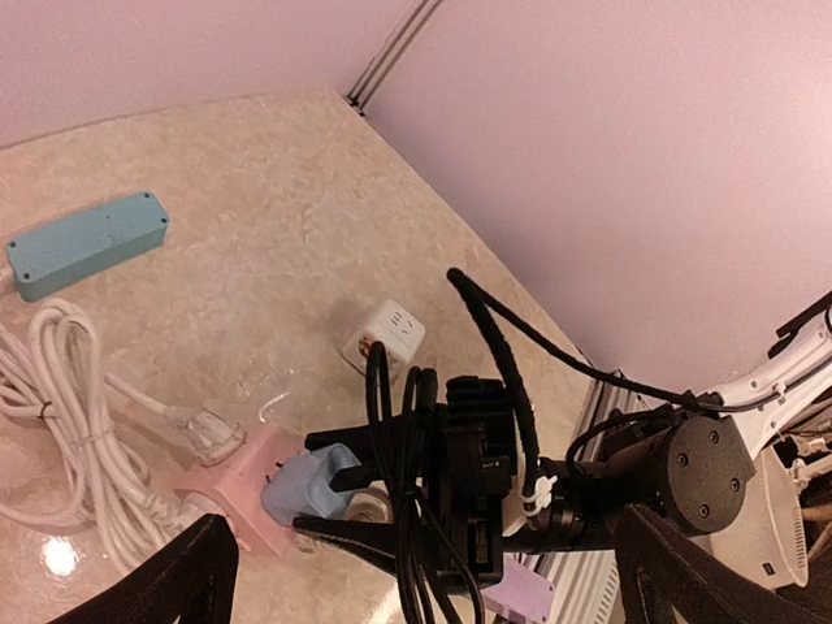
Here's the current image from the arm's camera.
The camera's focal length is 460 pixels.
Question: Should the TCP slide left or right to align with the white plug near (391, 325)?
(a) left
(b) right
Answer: a

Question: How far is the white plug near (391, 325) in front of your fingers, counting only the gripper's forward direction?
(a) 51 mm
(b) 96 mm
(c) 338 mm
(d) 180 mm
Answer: c

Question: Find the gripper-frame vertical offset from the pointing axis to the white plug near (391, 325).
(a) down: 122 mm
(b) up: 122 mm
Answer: a

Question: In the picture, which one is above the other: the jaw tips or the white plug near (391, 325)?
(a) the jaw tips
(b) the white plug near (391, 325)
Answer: b

